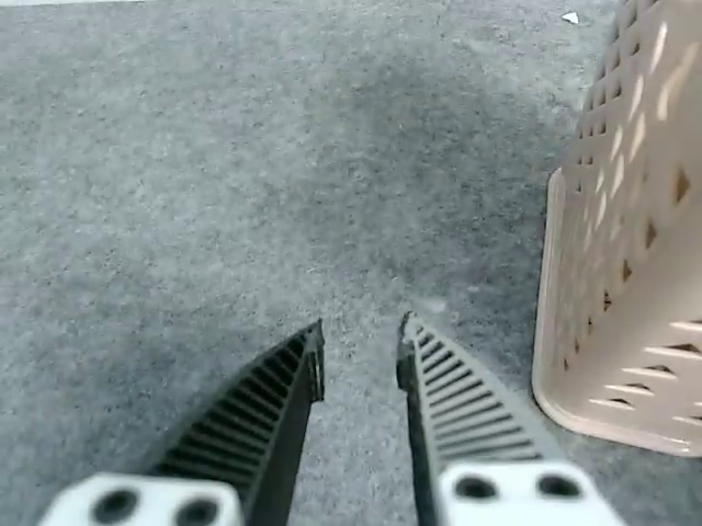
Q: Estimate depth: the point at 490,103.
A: 30 centimeters, roughly.
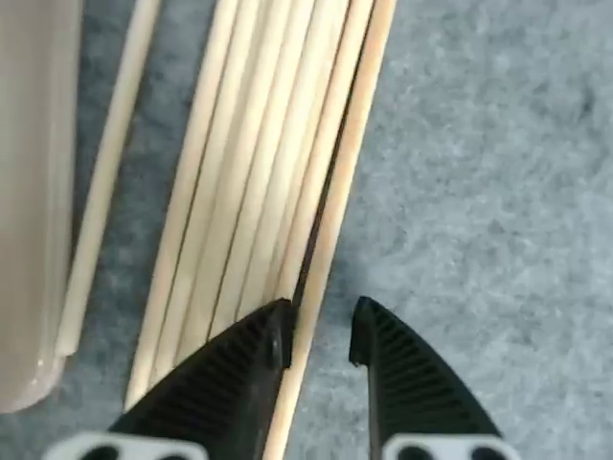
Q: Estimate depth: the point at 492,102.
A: 12 centimeters, roughly.
